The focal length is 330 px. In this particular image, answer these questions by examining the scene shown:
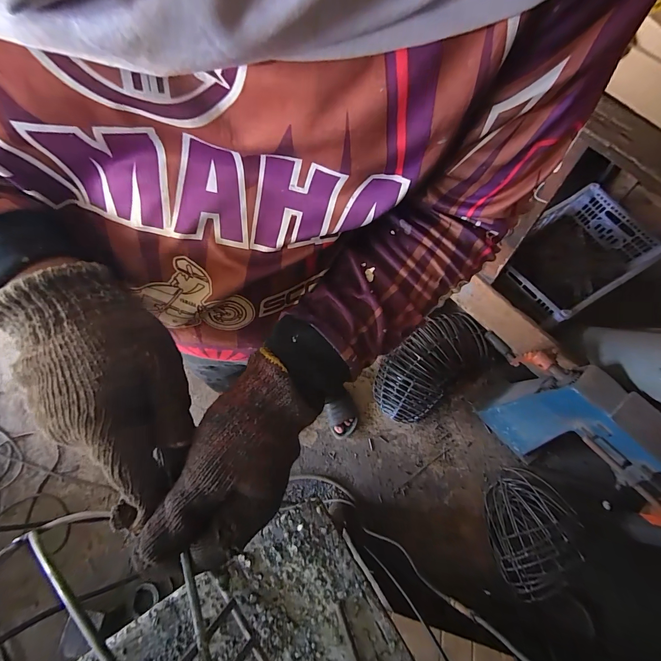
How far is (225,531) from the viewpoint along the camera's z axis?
0.201 meters

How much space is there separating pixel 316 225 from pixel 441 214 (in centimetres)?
9.4

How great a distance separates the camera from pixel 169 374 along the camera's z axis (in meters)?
0.215

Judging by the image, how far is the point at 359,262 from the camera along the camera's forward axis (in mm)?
253

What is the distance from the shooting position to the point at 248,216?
0.226 m

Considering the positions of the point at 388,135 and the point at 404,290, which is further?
the point at 404,290

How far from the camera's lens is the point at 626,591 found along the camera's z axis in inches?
34.82

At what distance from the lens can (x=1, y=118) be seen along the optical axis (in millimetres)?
153

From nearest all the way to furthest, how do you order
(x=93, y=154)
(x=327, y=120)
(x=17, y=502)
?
(x=327, y=120), (x=93, y=154), (x=17, y=502)

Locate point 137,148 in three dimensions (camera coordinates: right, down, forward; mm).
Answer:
(-109, -103, 188)

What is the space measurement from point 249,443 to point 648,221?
1665mm

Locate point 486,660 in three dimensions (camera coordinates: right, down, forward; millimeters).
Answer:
(309, 653, 660)

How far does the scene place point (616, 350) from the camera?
805 millimetres

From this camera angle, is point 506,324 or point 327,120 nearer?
point 327,120

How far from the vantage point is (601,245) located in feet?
3.798

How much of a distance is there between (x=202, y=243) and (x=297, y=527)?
8.63 inches

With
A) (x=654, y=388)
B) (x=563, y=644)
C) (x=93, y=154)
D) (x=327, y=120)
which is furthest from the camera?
(x=563, y=644)

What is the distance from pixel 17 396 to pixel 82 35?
1.633 m

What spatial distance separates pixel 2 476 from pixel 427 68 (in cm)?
161.2

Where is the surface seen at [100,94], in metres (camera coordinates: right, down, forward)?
(-0.101, -0.103, 0.146)

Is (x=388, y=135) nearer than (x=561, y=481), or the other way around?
(x=388, y=135)

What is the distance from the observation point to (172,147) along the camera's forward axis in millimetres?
192

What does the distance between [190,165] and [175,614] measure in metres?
0.307
